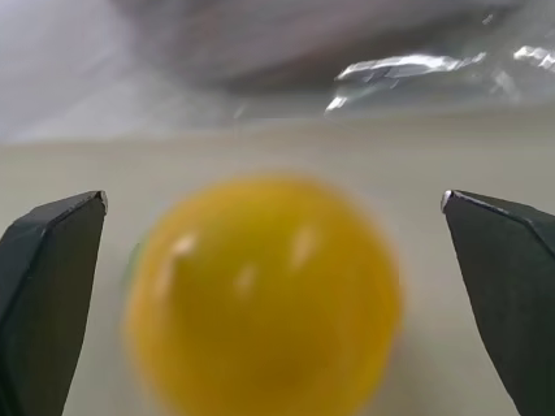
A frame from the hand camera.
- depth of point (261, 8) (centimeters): 21.5
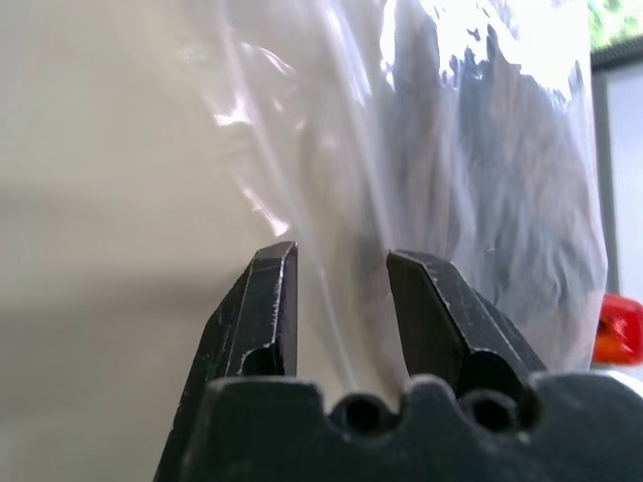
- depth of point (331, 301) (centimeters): 12.9
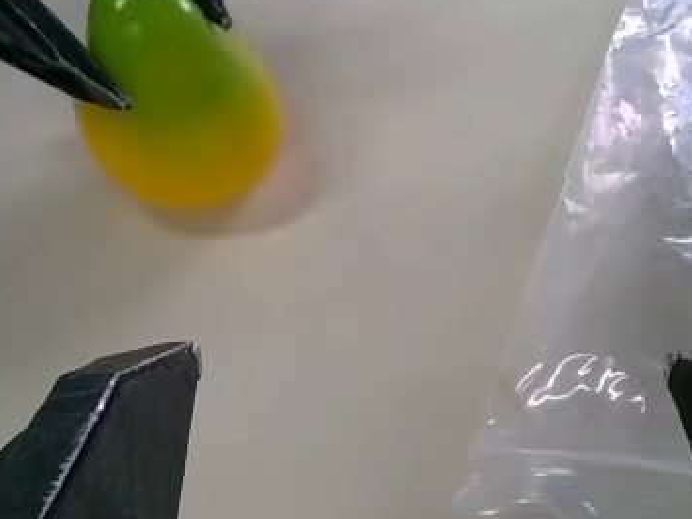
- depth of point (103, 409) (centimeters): 7.3
